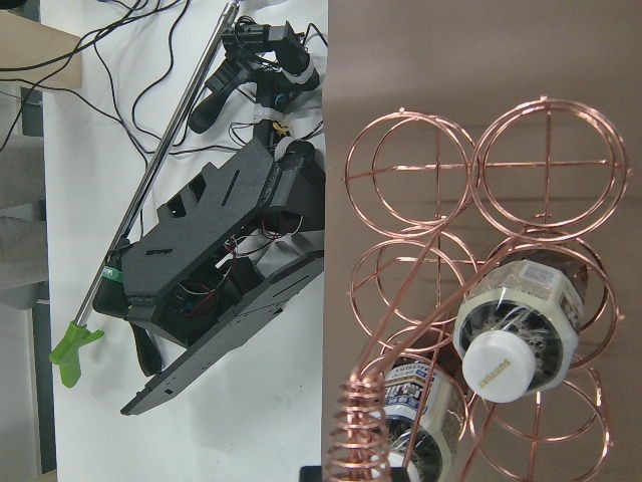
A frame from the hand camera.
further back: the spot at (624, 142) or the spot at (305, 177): the spot at (305, 177)
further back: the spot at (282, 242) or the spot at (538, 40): the spot at (282, 242)
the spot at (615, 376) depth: 15.9 inches
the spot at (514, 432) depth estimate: 16.9 inches
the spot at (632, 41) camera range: 15.2 inches
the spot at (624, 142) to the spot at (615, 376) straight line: 7.9 inches
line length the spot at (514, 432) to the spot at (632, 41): 13.9 inches
